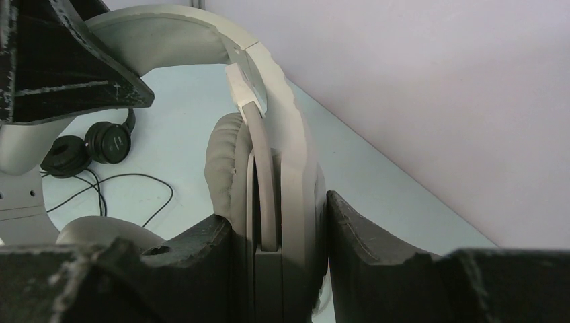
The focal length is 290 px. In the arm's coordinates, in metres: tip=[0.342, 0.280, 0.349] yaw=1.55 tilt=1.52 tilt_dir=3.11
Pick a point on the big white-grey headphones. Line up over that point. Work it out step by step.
Big white-grey headphones: at (264, 174)
Going straight down, the gripper lands at: (285, 196)
Gap right in the image ≈ -0.016 m
Gap up in the image ≈ -0.017 m (measured in the arm's xy plane; from this camera angle, the point appears above the landing spot)
Image right, in the arm's axes = (cos(yaw), sin(yaw)) = (cos(1.55), sin(1.55)) = (0.021, 1.000)
Image up, in the arm's axes = (-sin(yaw), cos(yaw)) = (-1.000, 0.021)
Move = gap right · image right + gap up · image up = -0.016 · (0.021, 1.000) + (-0.017) · (-1.000, 0.021) = (0.017, -0.016) m
Goal = tip + move = (0.342, 0.280) + (0.017, -0.016) = (0.359, 0.264) m
Length of the move = √(0.017² + (-0.016)²) = 0.023 m
Already lined up (within 0.02 m)? 0.023 ≥ 0.02, so no
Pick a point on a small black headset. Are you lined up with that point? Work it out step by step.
Small black headset: at (103, 148)
Going straight down, the gripper lands at: (285, 196)
Gap right in the image ≈ -0.237 m
Gap up in the image ≈ 0.213 m
Image right, in the arm's axes = (cos(yaw), sin(yaw)) = (cos(1.55), sin(1.55)) = (0.021, 1.000)
Image up, in the arm's axes = (-sin(yaw), cos(yaw)) = (-1.000, 0.021)
Move = gap right · image right + gap up · image up = -0.237 · (0.021, 1.000) + 0.213 · (-1.000, 0.021) = (-0.218, -0.233) m
Goal = tip + move = (0.342, 0.280) + (-0.218, -0.233) = (0.124, 0.047) m
Length of the move = √((-0.218)² + (-0.233)²) = 0.319 m
Lined up (within 0.02 m)? 0.319 ≥ 0.02, so no
